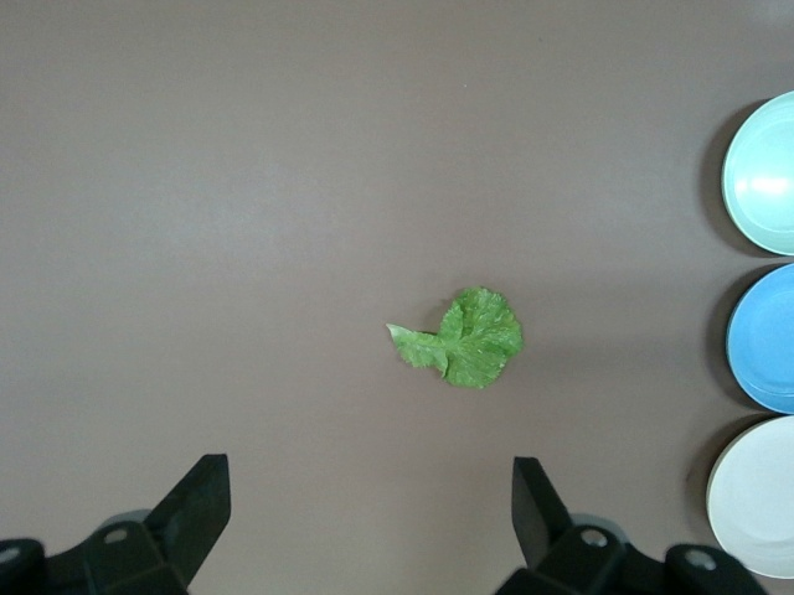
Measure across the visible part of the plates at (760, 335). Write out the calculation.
True size ≈ 15.8 cm
Edge pixels: (760, 282), (760, 403)
Size in pixels = 403 - 282 = 121 px
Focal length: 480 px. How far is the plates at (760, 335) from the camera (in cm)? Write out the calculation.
Depth = focal length * true size / size in pixels = 480 * 15.8 / 121 = 62.7 cm
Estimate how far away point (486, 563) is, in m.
0.66
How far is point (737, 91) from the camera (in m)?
0.59
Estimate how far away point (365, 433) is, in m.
0.64
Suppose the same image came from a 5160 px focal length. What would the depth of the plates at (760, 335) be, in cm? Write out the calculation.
Depth = focal length * true size / size in pixels = 5160 * 15.8 / 121 = 673.8 cm
